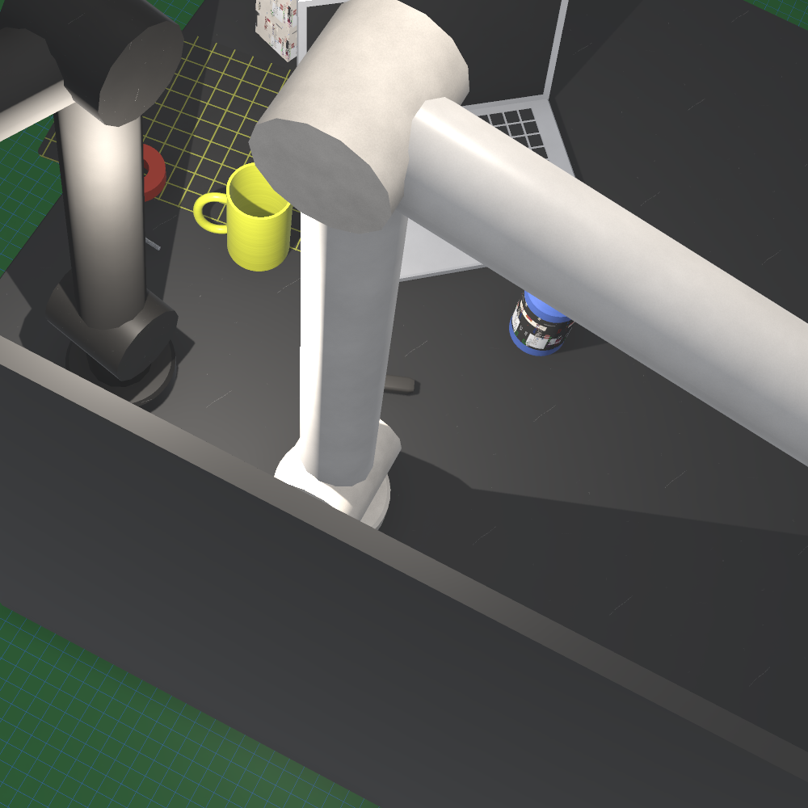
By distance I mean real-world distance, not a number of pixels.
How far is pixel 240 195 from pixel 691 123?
58.9 cm

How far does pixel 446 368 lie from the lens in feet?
4.776

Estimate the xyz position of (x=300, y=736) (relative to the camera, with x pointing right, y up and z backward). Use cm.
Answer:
(-14.3, -46.1, -179.2)

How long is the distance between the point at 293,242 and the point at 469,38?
1.015 ft

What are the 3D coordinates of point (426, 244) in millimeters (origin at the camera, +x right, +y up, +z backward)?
(26, 185, -1500)

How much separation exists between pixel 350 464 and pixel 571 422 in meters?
0.354

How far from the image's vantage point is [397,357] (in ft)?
4.769

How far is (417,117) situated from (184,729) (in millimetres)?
1495

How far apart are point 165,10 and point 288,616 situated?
5.514 ft

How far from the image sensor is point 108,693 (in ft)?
6.661

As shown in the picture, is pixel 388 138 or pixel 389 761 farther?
pixel 389 761

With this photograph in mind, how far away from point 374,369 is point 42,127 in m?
1.610

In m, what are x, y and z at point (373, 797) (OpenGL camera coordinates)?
(-0.046, -0.599, -1.964)

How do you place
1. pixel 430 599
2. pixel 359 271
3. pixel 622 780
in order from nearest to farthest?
pixel 359 271 < pixel 430 599 < pixel 622 780

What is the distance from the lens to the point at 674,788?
3.629ft

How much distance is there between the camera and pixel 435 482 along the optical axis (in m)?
1.401

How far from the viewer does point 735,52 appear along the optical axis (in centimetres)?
168.1

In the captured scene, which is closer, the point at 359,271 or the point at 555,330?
the point at 359,271

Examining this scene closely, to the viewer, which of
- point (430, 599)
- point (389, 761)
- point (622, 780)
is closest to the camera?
point (430, 599)

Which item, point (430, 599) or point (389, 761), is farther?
point (389, 761)

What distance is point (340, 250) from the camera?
2.761 ft

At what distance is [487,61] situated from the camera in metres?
1.523

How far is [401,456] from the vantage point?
140.8 cm
